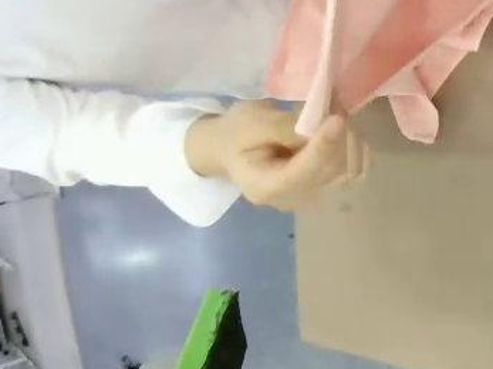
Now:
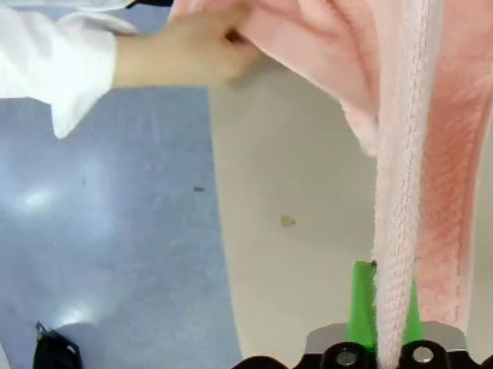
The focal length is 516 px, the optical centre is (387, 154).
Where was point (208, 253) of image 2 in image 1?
[295, 299]
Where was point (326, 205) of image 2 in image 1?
[374, 192]
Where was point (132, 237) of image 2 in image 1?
[227, 282]
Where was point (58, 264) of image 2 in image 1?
[154, 304]
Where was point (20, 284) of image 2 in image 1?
[114, 321]
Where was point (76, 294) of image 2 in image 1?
[167, 334]
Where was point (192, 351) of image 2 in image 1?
out of view
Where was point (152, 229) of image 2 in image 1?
[246, 274]
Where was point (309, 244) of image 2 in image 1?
[360, 227]
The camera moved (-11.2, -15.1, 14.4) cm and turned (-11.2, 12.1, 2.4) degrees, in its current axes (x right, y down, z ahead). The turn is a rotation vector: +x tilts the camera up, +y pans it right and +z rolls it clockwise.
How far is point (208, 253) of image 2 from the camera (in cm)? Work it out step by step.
Same point in image 1: (295, 299)
Lens distortion: too large to triangulate
Depth by eye ≈ 183.4 cm
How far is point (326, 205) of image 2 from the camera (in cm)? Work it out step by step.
Same point in image 1: (374, 192)
Lens distortion: small
With the camera's turn undone = (374, 192) rotated by (11.2, -12.1, -2.4) degrees = (262, 93)
Shift in y = 93 − 205 = -112 px
Pixels from centre = 93 − 154 = -61 px
Depth = (focal length × move down − pixels from centre × move ahead) ÷ shift = (516 × (-15.1) − (-61) × 14.4) ÷ (-112) = (-7791.6 − (-878.4)) ÷ (-112) = -6913.2 ÷ (-112) = 61.7 cm
